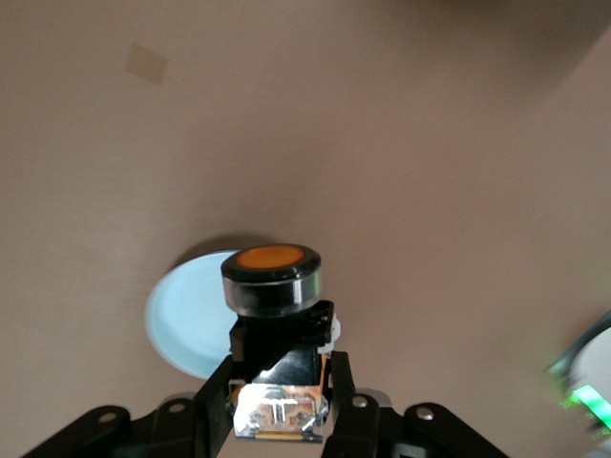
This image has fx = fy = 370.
Distance from camera to the bare brown table at [430, 143]: does it exceed 20 in?
=> No
distance camera pixel [505, 150]
=> Its depth is about 14.9 in.
Is the distance from the camera to the orange switch at [275, 286] smaller than the distance from the camera to the pale blue dish at [186, 320]?
=> Yes
From the pale blue dish at [186, 320], how far is the bare brown table at [430, 143]?
=> roughly 13.0 in
Is pixel [242, 106] nearer than 20 in to the camera or not?
=> Yes
